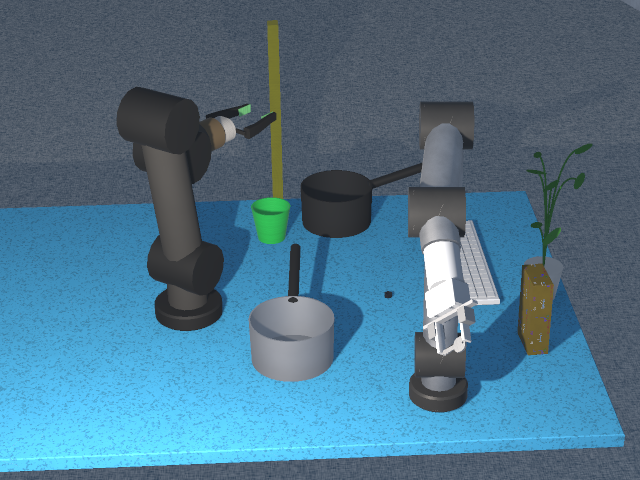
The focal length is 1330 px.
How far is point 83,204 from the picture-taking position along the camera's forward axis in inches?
196.98

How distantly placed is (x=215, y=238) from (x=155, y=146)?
2.000 ft

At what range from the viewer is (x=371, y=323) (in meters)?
2.793

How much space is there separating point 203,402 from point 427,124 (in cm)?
70.0

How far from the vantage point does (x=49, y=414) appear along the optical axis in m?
2.528

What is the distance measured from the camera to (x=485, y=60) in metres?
6.233

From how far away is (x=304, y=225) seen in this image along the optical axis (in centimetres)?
316.1

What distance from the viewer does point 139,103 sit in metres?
2.532

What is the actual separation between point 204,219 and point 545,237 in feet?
2.800

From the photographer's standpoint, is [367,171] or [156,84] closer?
[367,171]

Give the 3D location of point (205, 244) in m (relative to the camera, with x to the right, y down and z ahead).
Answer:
(-0.235, 0.009, 2.732)

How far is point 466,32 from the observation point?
21.526ft

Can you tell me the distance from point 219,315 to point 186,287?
117mm

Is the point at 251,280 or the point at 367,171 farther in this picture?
the point at 367,171

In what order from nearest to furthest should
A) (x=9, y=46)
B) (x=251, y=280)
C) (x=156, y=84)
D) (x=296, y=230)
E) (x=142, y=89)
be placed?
(x=142, y=89)
(x=251, y=280)
(x=296, y=230)
(x=156, y=84)
(x=9, y=46)

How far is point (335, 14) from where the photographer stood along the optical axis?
681.2 centimetres

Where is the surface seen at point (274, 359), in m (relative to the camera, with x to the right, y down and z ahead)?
(-0.089, 0.233, 2.593)
